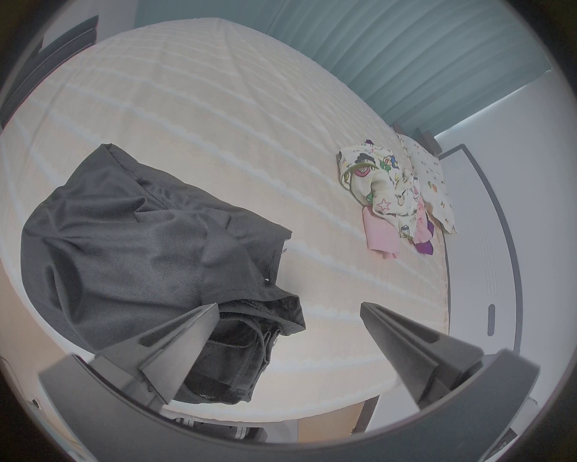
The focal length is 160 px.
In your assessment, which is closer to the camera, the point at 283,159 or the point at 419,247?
the point at 283,159

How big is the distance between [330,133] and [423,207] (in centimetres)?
36.1

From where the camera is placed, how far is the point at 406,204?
0.957ft

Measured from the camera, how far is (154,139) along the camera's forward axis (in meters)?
0.150

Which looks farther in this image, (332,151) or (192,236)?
(332,151)

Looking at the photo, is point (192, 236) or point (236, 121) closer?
point (192, 236)

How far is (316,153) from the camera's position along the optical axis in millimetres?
300

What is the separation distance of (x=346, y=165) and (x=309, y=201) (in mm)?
122

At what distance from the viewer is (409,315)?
0.330 m

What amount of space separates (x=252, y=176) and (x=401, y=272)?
0.423 metres

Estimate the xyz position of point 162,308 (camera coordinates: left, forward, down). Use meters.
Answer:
(0.103, 0.098, 0.063)

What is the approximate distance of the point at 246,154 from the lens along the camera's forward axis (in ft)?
0.706

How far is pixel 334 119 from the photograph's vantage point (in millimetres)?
403

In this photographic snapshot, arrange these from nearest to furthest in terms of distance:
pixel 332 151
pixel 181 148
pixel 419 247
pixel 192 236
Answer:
pixel 192 236 < pixel 181 148 < pixel 332 151 < pixel 419 247

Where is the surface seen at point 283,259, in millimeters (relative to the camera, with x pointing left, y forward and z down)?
(5, 200, 37)

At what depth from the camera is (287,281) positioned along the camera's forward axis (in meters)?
0.195

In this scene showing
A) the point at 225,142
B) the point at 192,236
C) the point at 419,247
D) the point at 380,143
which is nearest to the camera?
the point at 192,236

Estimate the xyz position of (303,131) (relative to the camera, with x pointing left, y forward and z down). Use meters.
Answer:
(-0.034, 0.300, -0.213)

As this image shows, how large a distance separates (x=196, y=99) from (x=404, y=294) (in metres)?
0.632

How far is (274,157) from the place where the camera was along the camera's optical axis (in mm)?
240

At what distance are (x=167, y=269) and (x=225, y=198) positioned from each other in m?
0.107

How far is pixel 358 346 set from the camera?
0.219 metres

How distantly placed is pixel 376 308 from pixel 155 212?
0.182 metres
